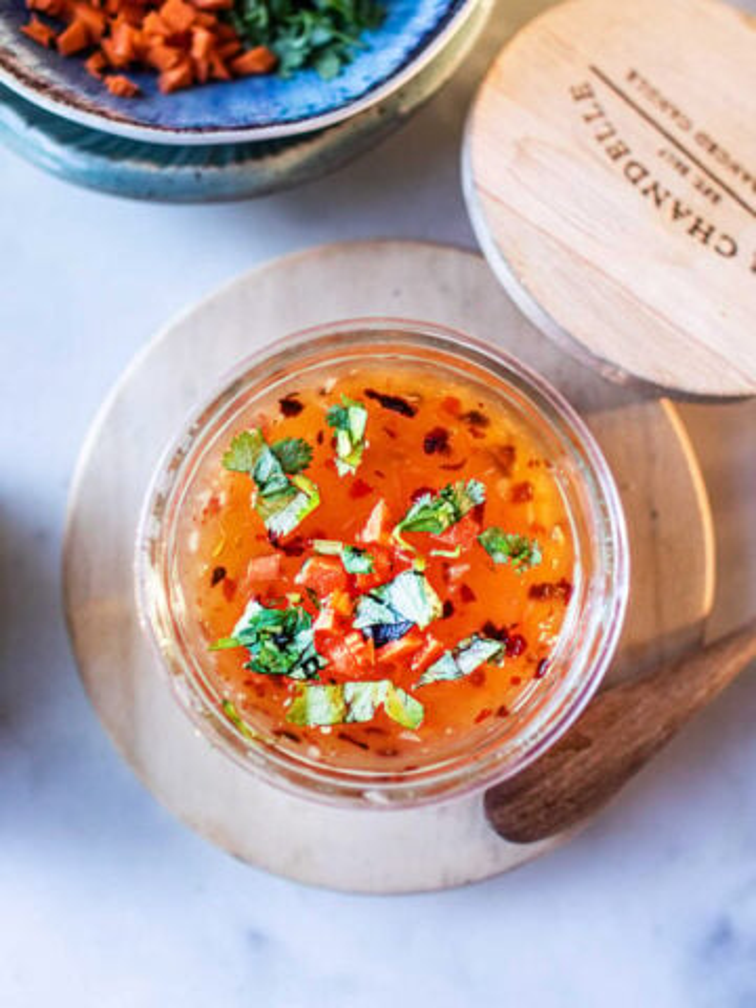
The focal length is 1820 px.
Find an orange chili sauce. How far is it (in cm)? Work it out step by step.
Pixel: (341, 515)
Opposite edges: (345, 763), (425, 368)
Size in pixels = sqrt((425 - 345)**2 + (763 - 368)**2) = 403 px
Actual size ~ 7.2 cm
Depth = focal length * actual size / size in pixels = 1820 * 7.2 / 403 = 32.5 cm
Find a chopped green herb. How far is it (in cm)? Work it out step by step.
Pixel: (353, 704)
Opposite edges: (292, 704), (421, 704)
Size in pixels = 421 - 292 = 129 px
Actual size ~ 2.2 cm
Depth = focal length * actual size / size in pixels = 1820 * 2.2 / 129 = 31.0 cm
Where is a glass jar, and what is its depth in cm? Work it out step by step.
Pixel: (574, 635)
Opposite edges: (141, 534), (624, 589)
Size in pixels = sqrt((624 - 141)**2 + (589 - 534)**2) = 486 px
Actual size ~ 8.6 cm
Depth = focal length * actual size / size in pixels = 1820 * 8.6 / 486 = 32.2 cm
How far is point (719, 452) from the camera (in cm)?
35.8
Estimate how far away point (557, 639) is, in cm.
32.7
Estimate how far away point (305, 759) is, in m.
0.322
